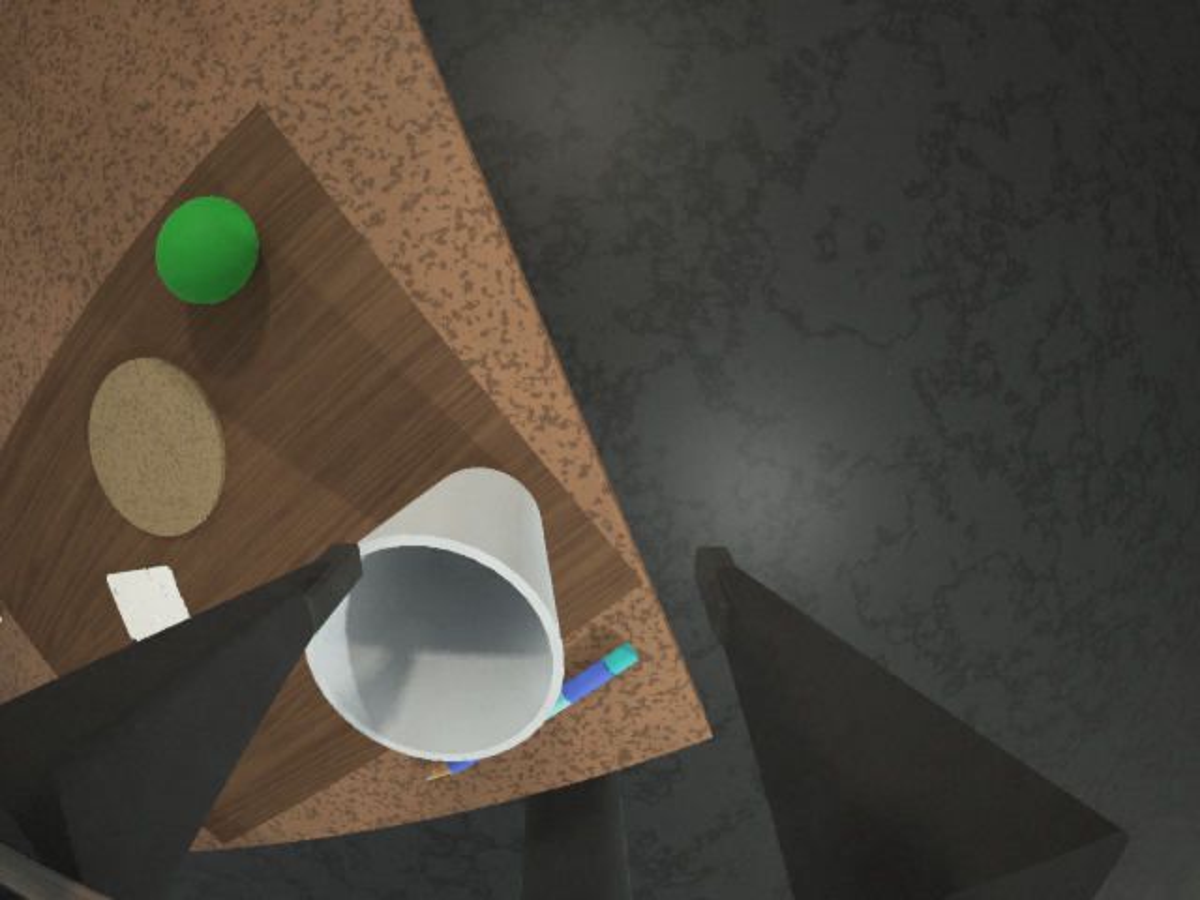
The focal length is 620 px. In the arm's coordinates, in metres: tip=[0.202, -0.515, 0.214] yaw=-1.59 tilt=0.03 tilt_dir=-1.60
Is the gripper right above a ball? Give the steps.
Ball: at (207, 250)
Spot straight below the gripper: (544, 453)
Error right in the picture: about -0.129 m
Error up in the picture: about 0.092 m
Picture right, in the arm's axes = (cos(yaw), sin(yaw)) = (cos(-1.59), sin(-1.59)) = (-0.019, -1.000)
Picture up, in the arm's axes = (-sin(yaw), cos(yaw)) = (1.000, -0.019)
Move = error right * picture right + error up * picture up = -0.129 * (-0.019, -1.000) + 0.092 * (1.000, -0.019) = (0.094, 0.127) m
Goal = tip + move = (0.202, -0.515) + (0.094, 0.127) = (0.296, -0.388) m
Length of the move = sqrt(0.094^2 + 0.127^2) = 0.158 m
Lined up (within 0.02 m)? 0.158 >= 0.02, so no
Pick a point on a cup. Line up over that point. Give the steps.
Cup: at (449, 625)
Spot straight below the gripper: (544, 453)
Error right in the picture: about -0.038 m
Error up in the picture: about -0.059 m
Picture right, in the arm's axes = (cos(yaw), sin(yaw)) = (cos(-1.59), sin(-1.59)) = (-0.019, -1.000)
Picture up, in the arm's axes = (-sin(yaw), cos(yaw)) = (1.000, -0.019)
Move = error right * picture right + error up * picture up = -0.038 * (-0.019, -1.000) + (-0.059) * (1.000, -0.019) = (-0.058, 0.039) m
Goal = tip + move = (0.202, -0.515) + (-0.058, 0.039) = (0.144, -0.476) m
Length of the move = sqrt((-0.058)^2 + 0.039^2) = 0.070 m
Lined up before moving (within 0.02 m)? 0.070 >= 0.02, so no
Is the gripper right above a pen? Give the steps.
Pen: at (569, 692)
Spot straight below the gripper: (544, 453)
Error right in the picture: about 0.009 m
Error up in the picture: about -0.115 m
Picture right, in the arm's axes = (cos(yaw), sin(yaw)) = (cos(-1.59), sin(-1.59)) = (-0.019, -1.000)
Picture up, in the arm's axes = (-sin(yaw), cos(yaw)) = (1.000, -0.019)
Move = error right * picture right + error up * picture up = 0.009 * (-0.019, -1.000) + (-0.115) * (1.000, -0.019) = (-0.115, -0.007) m
Goal = tip + move = (0.202, -0.515) + (-0.115, -0.007) = (0.087, -0.522) m
Length of the move = sqrt((-0.115)^2 + (-0.007)^2) = 0.115 m
Lined up (within 0.02 m)? 0.115 >= 0.02, so no
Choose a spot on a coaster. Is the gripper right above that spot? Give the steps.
Coaster: at (156, 447)
Spot straight below the gripper: (544, 453)
Error right in the picture: about -0.194 m
Error up in the picture: about 0.005 m
Picture right, in the arm's axes = (cos(yaw), sin(yaw)) = (cos(-1.59), sin(-1.59)) = (-0.019, -1.000)
Picture up, in the arm's axes = (-sin(yaw), cos(yaw)) = (1.000, -0.019)
Move = error right * picture right + error up * picture up = -0.194 * (-0.019, -1.000) + 0.005 * (1.000, -0.019) = (0.009, 0.194) m
Goal = tip + move = (0.202, -0.515) + (0.009, 0.194) = (0.211, -0.321) m
Length of the move = sqrt(0.009^2 + 0.194^2) = 0.194 m
Lined up (within 0.02 m)? 0.194 >= 0.02, so no
